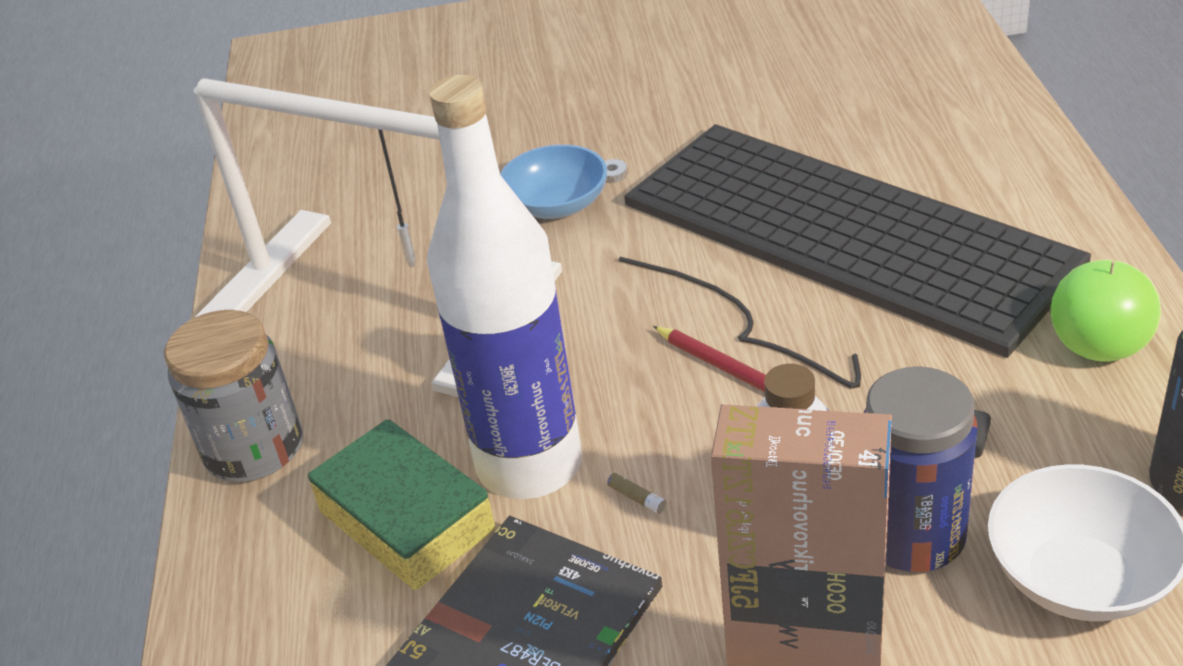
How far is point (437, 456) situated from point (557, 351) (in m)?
0.117

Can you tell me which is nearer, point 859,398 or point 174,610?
point 174,610

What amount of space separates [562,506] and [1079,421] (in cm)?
35.8

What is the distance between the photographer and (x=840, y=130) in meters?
1.261

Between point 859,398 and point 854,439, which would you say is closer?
point 854,439

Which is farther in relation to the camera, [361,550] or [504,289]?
[361,550]

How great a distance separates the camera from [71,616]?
1744mm

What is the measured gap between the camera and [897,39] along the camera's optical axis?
1.371 m

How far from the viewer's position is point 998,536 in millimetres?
856

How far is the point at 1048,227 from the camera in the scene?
3.687ft

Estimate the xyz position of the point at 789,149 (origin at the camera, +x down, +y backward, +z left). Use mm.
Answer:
(-163, -1247, -176)

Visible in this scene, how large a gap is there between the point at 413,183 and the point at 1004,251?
20.50 inches

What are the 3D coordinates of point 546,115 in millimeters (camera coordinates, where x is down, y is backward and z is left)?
(-207, -1336, 43)

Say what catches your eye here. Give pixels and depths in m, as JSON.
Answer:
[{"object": "box", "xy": [801, 534], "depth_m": 0.716}, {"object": "sponge", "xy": [402, 502], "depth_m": 0.919}]

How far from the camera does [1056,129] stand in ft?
4.023

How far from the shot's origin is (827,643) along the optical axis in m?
0.771

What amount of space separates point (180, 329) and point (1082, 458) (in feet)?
2.029

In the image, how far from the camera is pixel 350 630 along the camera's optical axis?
2.926ft
